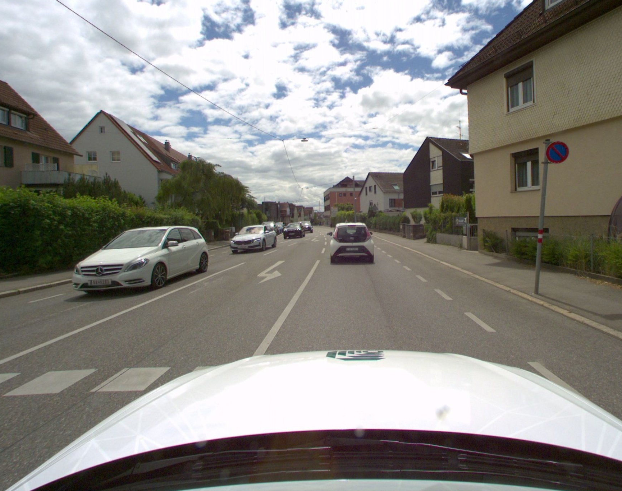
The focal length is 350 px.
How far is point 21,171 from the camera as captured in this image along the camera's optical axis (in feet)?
82.7

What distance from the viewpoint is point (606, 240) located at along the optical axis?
22.2 ft

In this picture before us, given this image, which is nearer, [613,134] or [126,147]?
[613,134]

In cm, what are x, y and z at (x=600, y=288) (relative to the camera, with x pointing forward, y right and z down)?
(618, 559, 83)

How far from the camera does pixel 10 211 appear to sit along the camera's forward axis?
1205 cm

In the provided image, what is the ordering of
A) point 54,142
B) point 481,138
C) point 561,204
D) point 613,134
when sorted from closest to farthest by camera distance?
point 613,134 < point 561,204 < point 481,138 < point 54,142

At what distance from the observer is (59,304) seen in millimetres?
7919

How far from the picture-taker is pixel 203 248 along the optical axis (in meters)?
11.8

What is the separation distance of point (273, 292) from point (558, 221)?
353 inches

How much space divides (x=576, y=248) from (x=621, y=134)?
348cm

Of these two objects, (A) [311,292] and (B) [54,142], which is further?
(B) [54,142]

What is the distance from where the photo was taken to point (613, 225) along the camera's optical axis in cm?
816

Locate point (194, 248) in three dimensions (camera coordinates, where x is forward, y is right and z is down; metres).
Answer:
(11.10, -3.44, 0.05)

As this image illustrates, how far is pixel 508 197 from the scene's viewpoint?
11767 millimetres

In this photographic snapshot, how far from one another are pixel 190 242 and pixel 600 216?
38.9 feet

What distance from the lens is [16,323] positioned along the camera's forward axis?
649cm

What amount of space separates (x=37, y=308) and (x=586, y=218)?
13.4 m

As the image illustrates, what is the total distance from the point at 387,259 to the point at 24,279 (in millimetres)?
11614

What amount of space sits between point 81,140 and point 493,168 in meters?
41.6

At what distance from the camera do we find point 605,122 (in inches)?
331

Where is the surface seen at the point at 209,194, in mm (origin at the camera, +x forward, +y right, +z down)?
(28797, -7917, -4122)

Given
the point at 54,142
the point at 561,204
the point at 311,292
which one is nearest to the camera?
the point at 311,292

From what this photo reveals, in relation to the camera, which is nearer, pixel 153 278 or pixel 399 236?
pixel 153 278
